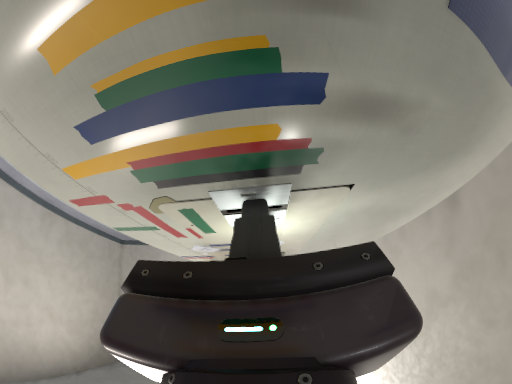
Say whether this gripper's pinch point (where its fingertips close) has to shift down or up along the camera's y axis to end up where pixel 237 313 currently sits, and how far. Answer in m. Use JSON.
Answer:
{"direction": "down", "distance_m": 0.022}

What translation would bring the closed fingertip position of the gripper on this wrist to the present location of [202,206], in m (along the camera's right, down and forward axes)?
(-0.047, -0.002, 0.003)

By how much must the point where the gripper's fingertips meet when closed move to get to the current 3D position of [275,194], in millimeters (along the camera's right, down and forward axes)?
(16, -13, -8)

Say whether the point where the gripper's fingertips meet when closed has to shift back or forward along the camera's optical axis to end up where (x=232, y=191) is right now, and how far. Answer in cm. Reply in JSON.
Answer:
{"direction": "back", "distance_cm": 1.8}

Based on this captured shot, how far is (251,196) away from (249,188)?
1.4 cm

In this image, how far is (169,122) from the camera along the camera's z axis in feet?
0.264

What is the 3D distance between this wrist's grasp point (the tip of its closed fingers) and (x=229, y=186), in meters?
0.035

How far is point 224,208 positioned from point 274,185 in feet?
0.185

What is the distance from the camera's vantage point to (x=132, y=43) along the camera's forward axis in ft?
0.141

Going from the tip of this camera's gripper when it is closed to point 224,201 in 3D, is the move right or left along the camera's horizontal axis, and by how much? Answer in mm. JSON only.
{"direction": "left", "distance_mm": 26}

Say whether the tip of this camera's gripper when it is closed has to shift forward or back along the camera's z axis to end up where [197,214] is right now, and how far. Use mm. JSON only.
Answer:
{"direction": "forward", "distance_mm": 19}

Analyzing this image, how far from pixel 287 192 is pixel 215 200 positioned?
0.059 m

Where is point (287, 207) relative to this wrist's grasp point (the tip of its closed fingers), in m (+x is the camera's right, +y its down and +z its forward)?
(0.031, 0.000, 0.021)

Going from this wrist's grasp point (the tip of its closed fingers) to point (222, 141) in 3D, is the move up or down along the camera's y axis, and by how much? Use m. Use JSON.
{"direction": "up", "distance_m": 0.041}

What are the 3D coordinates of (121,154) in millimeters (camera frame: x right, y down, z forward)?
(-80, -22, 94)

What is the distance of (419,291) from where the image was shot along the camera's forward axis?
0.615m

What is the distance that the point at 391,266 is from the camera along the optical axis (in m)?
0.057

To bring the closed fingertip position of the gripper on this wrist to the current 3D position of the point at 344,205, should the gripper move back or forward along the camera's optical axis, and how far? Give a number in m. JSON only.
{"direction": "forward", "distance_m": 0.033}

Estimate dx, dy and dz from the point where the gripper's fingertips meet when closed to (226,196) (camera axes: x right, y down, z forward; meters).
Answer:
(-0.023, -0.011, -0.011)

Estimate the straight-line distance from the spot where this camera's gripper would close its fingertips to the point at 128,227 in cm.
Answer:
18.3
